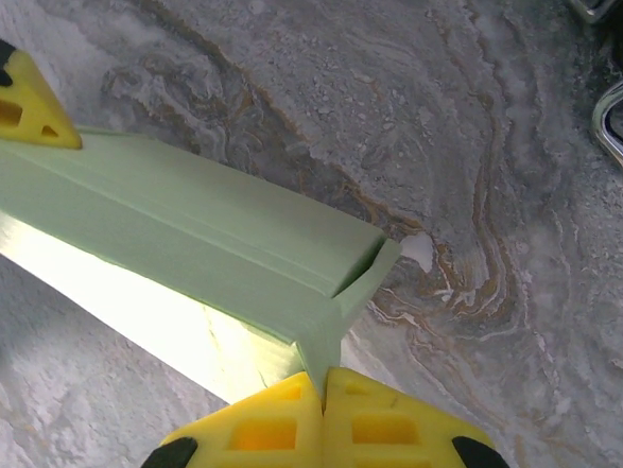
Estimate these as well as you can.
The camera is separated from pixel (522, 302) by 21.1 centimetres.
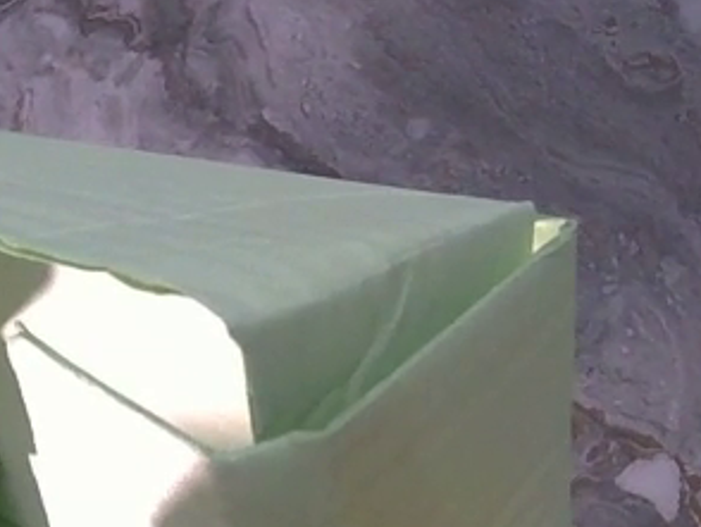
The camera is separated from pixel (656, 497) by 31.6 centimetres.
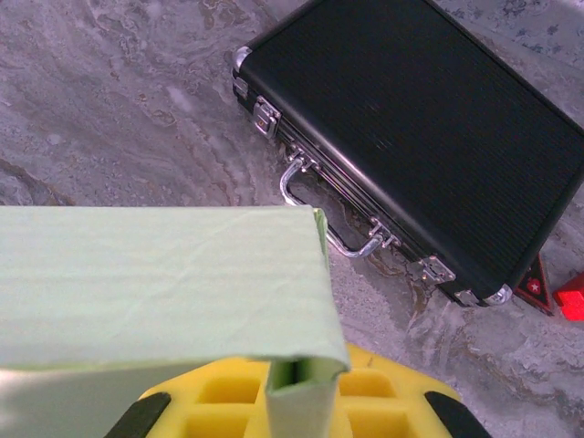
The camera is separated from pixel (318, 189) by 33.9 centimetres.
